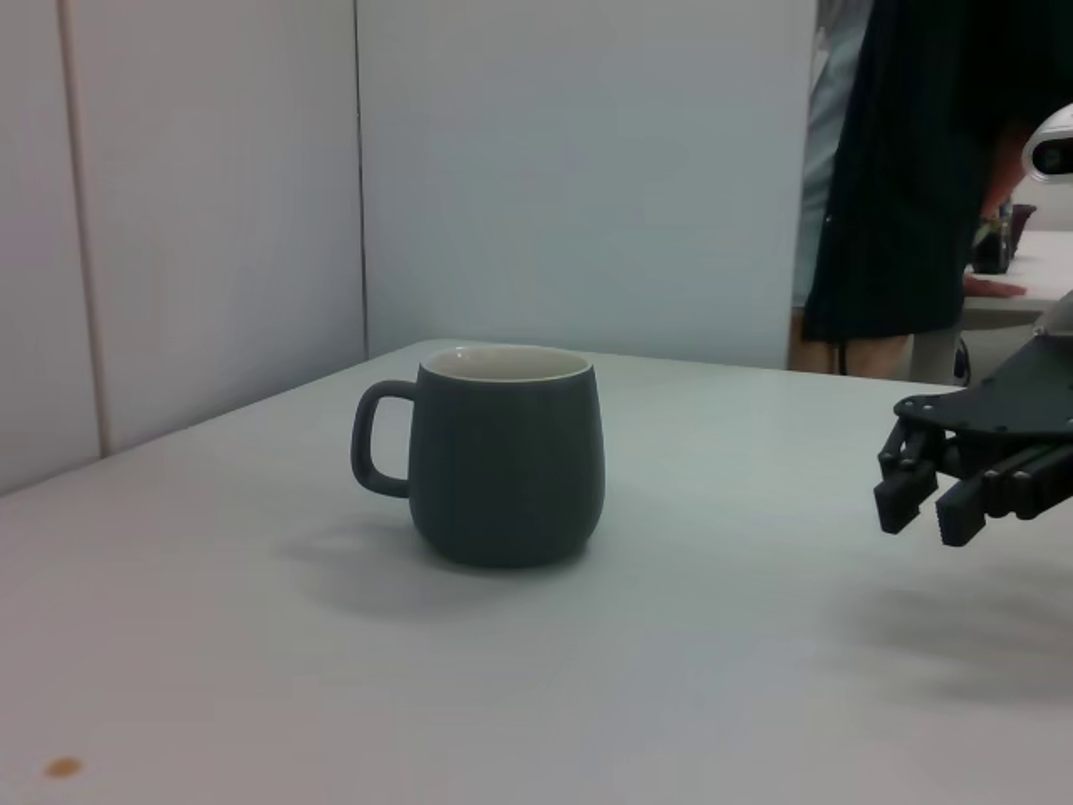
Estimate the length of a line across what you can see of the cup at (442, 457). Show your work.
Actual size: about 12.7 cm
Endpoints: (351, 457), (604, 457)
Size in pixels = 604 - 351 = 253 px
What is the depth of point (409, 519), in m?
0.520
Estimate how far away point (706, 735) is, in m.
0.336
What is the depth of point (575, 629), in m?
0.405
